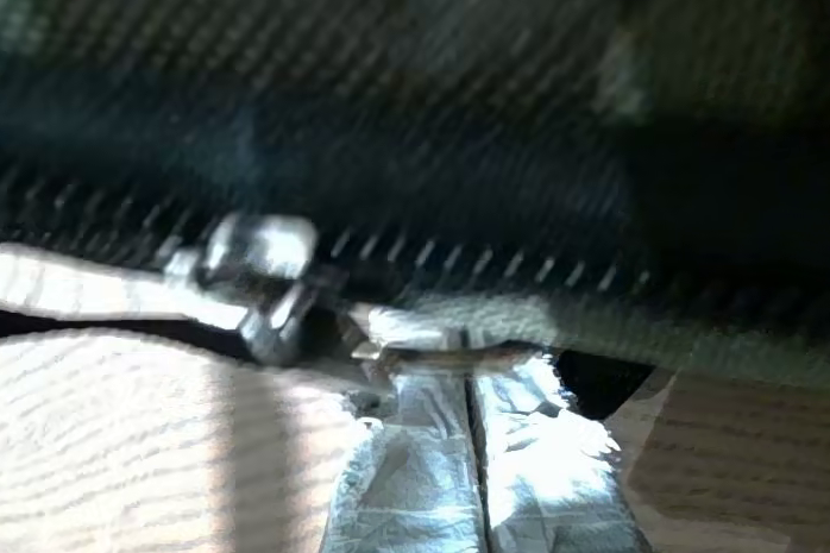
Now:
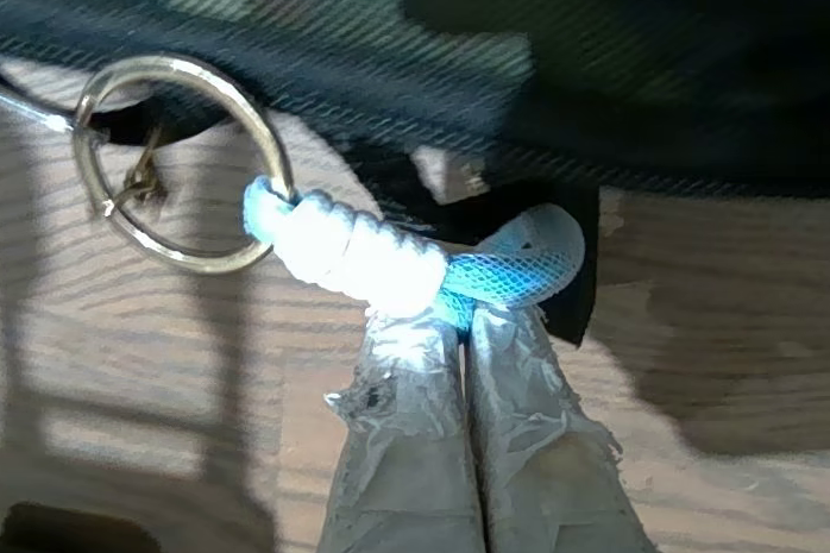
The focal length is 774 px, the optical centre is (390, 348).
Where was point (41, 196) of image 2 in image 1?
[298, 471]
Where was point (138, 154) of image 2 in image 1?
hidden
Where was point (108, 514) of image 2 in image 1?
out of view
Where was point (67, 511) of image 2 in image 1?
out of view
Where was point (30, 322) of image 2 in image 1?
out of view
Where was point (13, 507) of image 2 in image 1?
out of view
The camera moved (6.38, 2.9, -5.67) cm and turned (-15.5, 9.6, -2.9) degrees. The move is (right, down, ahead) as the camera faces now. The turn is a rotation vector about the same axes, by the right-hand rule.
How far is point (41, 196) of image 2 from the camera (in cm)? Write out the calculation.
In image 1: (298, 471)
Lens distortion: small
Without the rotation = (298, 471) rotated by (15.5, -9.6, 2.9) degrees = (162, 252)
Parallax in x = 162 - 41 = 121 px
Pixels from centre = 162 - 390 = -228 px
Depth = (focal length × move right - pixels from centre × move ahead) / parallax = (774 × 6.38 - (-228) × (-5.67)) / 121 = (4938.12 - 1292.76) / 121 = 3645.36 / 121 = 30.1 cm
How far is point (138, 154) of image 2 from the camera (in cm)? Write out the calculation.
In image 1: hidden, so can't triangulate
Depth ≈ 27.6 cm
